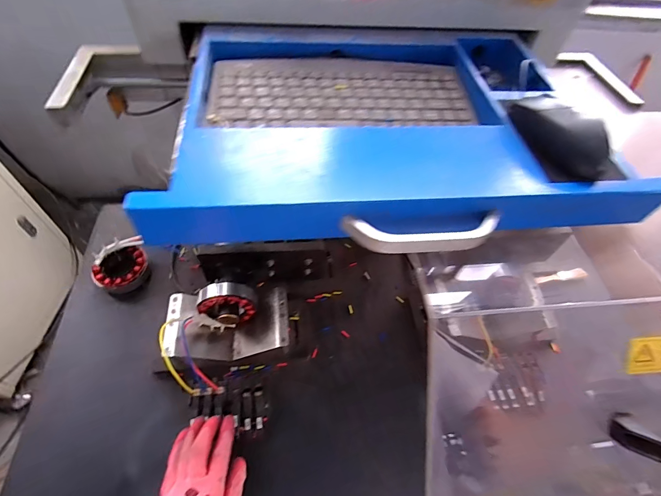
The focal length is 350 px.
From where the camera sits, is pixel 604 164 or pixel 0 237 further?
pixel 0 237

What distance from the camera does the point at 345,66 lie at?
0.43 m

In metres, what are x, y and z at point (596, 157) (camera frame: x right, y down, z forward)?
(0.239, -0.082, 0.318)

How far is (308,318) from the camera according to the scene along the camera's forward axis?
60.8 cm

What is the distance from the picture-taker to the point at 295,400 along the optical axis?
538 mm

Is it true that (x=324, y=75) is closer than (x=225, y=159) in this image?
No

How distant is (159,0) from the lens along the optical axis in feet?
1.35

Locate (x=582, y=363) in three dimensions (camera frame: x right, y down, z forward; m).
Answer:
(0.420, 0.192, 0.590)

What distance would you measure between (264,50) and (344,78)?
10.6cm

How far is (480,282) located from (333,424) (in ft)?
1.07

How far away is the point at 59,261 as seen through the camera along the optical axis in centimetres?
125.2

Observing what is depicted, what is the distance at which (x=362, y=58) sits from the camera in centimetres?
44.5

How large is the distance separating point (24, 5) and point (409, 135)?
1.51m

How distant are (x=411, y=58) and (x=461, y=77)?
0.223 ft

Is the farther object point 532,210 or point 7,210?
point 7,210

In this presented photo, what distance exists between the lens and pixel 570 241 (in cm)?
72.1

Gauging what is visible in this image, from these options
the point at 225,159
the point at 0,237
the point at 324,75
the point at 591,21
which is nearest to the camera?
the point at 225,159

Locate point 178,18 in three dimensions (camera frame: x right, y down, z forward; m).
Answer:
(-0.185, -0.280, 0.431)

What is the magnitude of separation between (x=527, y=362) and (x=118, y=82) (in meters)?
0.74

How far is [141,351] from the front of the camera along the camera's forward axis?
56.4 centimetres

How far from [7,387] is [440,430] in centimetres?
132.1

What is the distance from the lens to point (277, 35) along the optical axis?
0.44m

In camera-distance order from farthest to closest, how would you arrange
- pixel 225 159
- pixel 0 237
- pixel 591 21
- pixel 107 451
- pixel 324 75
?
pixel 591 21 → pixel 0 237 → pixel 107 451 → pixel 324 75 → pixel 225 159
